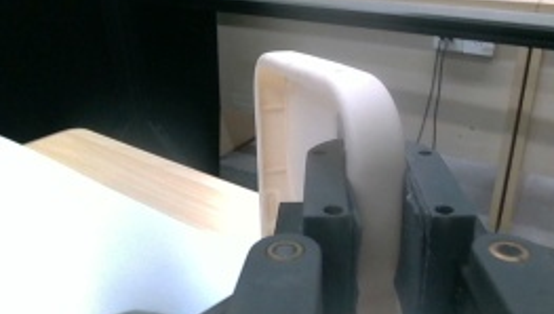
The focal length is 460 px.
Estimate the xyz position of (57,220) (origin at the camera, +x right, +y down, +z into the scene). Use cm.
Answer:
(-19.9, 5.8, 44.4)

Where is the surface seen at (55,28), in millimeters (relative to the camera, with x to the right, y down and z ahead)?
(-674, -397, 1477)

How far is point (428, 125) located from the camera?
4.544ft

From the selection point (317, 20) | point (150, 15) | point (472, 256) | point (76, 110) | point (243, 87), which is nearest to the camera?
point (472, 256)

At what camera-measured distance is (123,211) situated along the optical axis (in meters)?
0.45

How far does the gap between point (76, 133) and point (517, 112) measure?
109.9 centimetres

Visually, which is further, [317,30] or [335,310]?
[317,30]

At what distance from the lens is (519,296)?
0.06 m

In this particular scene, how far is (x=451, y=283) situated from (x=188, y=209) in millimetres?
427

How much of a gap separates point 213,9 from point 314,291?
4.294ft

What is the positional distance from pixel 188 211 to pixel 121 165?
152 millimetres

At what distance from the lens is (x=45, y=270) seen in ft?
1.25

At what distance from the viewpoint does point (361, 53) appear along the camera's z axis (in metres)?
1.44

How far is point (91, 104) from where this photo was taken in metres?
1.63

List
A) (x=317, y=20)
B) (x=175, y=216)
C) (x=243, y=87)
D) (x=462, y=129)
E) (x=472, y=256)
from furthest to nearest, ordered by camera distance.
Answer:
(x=243, y=87) > (x=462, y=129) > (x=317, y=20) > (x=175, y=216) > (x=472, y=256)

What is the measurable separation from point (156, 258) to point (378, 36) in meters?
1.17

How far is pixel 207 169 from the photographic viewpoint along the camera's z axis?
1.60 m

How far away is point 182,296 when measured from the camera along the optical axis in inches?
13.47

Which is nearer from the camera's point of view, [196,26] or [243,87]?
[196,26]

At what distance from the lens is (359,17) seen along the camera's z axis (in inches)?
39.90

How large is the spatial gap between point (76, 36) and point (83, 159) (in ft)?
3.52

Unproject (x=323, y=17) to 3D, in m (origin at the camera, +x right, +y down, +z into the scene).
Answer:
(0.111, -0.329, 1.072)

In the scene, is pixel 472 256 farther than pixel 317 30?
No
